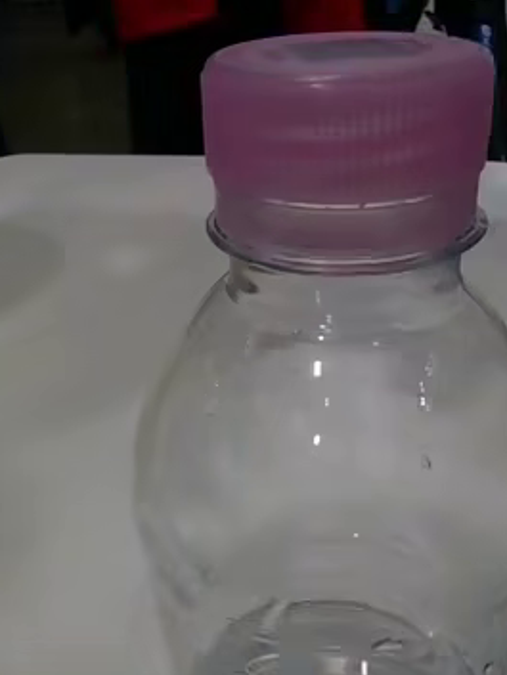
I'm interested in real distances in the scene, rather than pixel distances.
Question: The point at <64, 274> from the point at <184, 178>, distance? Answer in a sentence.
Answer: Taking depth into account, the point at <64, 274> and the point at <184, 178> are 24.5 centimetres apart.

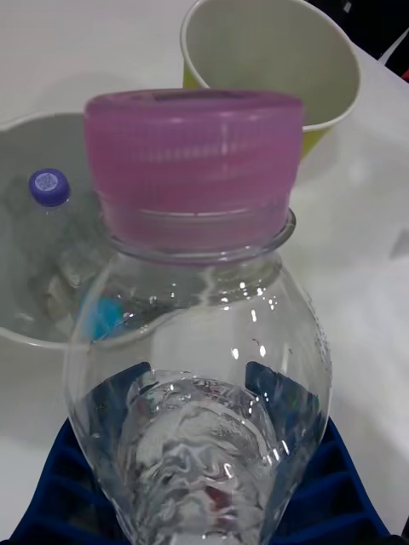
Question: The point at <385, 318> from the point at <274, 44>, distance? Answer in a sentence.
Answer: Taking depth into account, the point at <385, 318> and the point at <274, 44> are 43.5 centimetres apart.

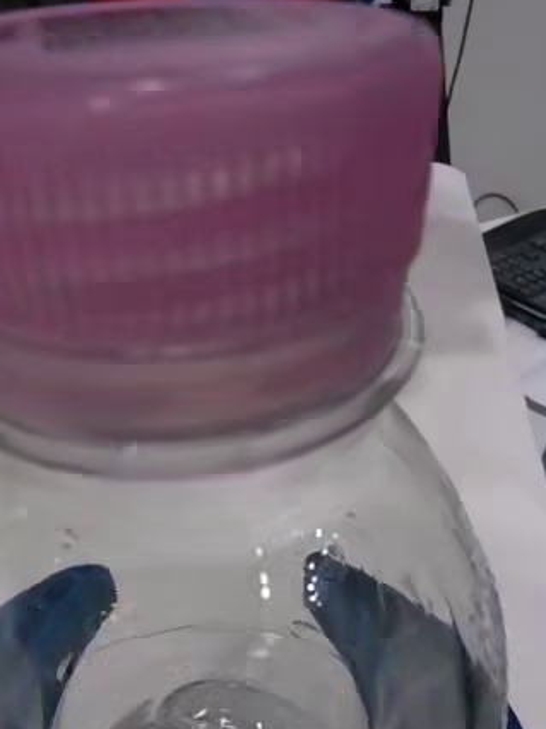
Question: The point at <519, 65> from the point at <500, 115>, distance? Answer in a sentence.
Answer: Taking depth into account, the point at <519, 65> and the point at <500, 115> are 13.5 centimetres apart.

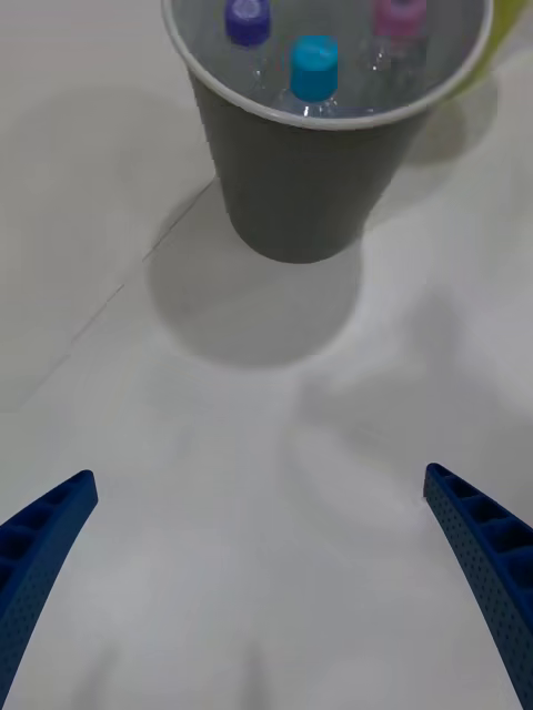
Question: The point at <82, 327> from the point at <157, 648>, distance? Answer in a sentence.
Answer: Taking depth into account, the point at <82, 327> and the point at <157, 648> are 30.4 centimetres apart.

